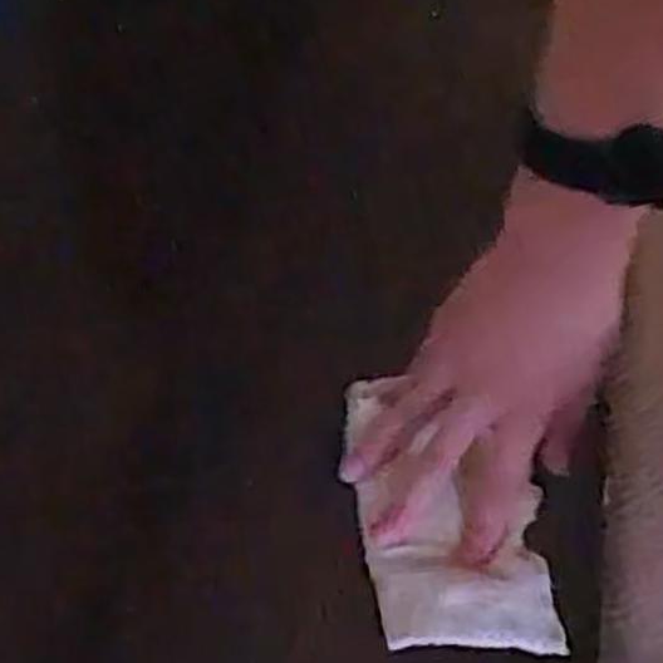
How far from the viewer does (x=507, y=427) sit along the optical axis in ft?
1.721

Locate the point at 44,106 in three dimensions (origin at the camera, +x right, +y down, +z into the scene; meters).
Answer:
(-0.231, -0.181, 0.779)

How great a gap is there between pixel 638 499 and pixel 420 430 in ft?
0.378

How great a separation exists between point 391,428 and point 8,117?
416mm

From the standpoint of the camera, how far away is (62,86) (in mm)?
792

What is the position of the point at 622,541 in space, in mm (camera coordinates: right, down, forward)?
(149, 107, 543)

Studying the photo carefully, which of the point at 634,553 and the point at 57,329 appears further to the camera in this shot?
the point at 57,329

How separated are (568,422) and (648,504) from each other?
0.059 metres

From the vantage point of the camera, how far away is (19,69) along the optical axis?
75.9 centimetres

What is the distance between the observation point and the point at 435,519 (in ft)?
1.729

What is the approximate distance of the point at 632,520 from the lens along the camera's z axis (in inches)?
21.28

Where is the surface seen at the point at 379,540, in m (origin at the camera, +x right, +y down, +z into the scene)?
(0.024, 0.108, 0.534)

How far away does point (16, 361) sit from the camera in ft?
2.316

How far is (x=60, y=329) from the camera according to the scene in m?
0.740

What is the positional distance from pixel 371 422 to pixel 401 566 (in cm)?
7.8

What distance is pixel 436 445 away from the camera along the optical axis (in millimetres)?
531

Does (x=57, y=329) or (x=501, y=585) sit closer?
(x=501, y=585)

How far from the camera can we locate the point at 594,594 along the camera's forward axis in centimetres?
55.2

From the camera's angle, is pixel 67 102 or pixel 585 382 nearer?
pixel 585 382

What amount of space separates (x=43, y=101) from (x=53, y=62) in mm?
36

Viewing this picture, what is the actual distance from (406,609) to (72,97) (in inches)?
19.82
